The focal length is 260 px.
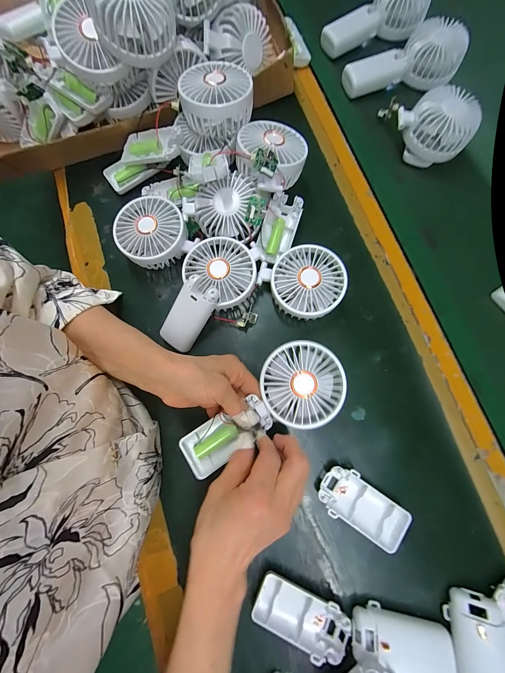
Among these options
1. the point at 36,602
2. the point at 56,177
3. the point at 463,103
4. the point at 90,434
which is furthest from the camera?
the point at 56,177

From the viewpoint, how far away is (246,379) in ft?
0.919

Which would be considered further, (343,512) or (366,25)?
(366,25)

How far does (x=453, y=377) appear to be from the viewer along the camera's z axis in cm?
31.1

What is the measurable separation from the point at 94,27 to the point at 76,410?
41.1 cm

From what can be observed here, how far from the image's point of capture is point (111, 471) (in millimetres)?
226

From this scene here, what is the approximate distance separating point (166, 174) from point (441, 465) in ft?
1.682

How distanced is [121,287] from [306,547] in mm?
385

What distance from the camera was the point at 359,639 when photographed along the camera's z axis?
0.823ft

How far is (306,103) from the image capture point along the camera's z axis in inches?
15.71

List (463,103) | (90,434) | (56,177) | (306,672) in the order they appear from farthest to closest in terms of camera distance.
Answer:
(56,177)
(463,103)
(306,672)
(90,434)

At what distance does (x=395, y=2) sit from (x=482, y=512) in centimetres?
74.0

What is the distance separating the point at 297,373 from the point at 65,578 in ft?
0.755

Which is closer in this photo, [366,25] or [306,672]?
[306,672]

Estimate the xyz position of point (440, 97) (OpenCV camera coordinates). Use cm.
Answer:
(24.1, -30.6, 32.7)

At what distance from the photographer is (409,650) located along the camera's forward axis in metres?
0.245

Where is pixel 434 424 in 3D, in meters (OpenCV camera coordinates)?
(0.214, 0.104, 0.300)

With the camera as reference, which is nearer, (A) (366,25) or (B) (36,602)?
(B) (36,602)

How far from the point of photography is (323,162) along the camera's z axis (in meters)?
0.375

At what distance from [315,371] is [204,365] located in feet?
0.369

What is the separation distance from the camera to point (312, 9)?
2.372 feet

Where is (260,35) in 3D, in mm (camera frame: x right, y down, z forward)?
(11, -406, 344)

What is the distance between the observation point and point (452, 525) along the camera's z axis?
0.282 metres
